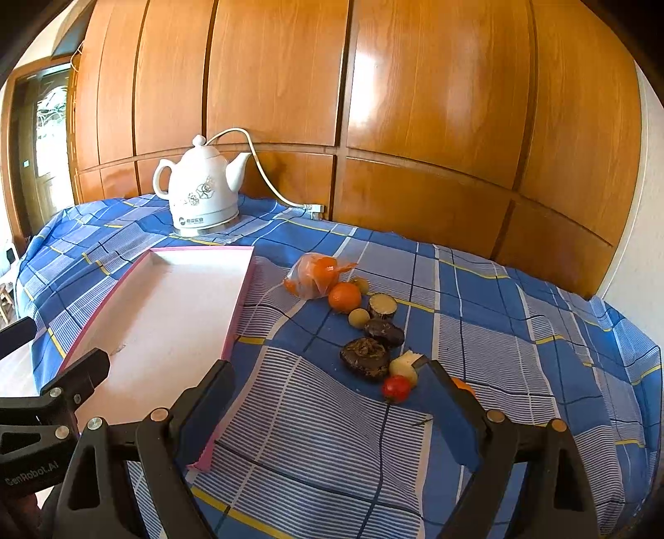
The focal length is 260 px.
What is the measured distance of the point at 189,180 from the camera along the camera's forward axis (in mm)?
392

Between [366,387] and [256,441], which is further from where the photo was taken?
[366,387]

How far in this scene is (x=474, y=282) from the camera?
393 millimetres

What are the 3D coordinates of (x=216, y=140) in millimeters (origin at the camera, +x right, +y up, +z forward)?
(-286, 388, 535)

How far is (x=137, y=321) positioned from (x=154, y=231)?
0.308 metres

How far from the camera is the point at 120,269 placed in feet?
1.108

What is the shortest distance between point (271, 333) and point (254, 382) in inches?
2.13

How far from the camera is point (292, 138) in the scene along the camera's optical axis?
488 mm

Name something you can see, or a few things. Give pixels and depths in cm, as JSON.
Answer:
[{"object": "wrinkled cloth", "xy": [518, 315], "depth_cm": 32.6}]

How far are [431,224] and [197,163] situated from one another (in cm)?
48.9

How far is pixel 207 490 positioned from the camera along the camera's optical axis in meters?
0.128

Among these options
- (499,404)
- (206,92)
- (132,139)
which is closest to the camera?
(499,404)

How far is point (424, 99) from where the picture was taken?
0.360 meters

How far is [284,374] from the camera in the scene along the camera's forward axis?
0.208m

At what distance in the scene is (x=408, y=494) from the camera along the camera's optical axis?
0.447 ft

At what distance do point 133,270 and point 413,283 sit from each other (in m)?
0.423

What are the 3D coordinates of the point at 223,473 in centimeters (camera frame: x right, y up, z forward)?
(-7.7, -13.6, 14.2)

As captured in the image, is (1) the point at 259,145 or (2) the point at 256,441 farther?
(1) the point at 259,145
